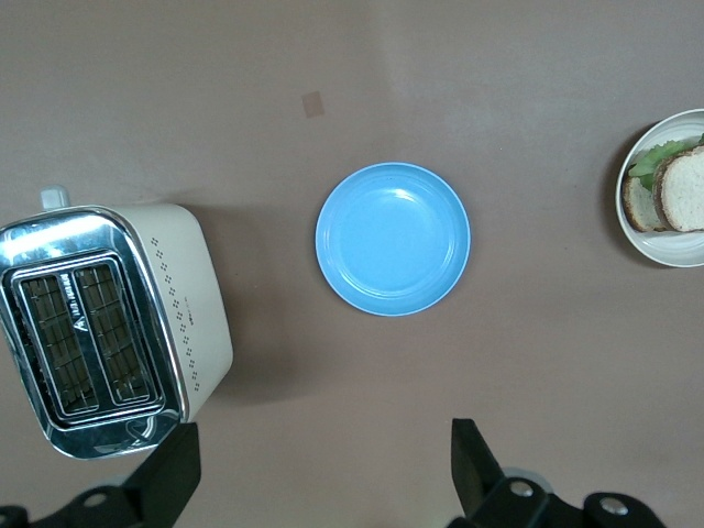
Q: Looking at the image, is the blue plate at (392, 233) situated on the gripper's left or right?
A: right
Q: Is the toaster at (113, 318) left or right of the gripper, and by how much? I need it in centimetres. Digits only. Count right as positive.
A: -23.1
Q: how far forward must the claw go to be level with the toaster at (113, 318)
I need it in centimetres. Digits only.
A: 25.7
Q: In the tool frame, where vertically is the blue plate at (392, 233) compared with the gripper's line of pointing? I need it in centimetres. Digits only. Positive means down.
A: -7.3
